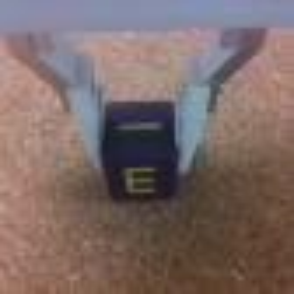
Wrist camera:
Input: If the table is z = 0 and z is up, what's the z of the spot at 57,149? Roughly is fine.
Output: 0 centimetres
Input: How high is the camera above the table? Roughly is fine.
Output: 17 centimetres
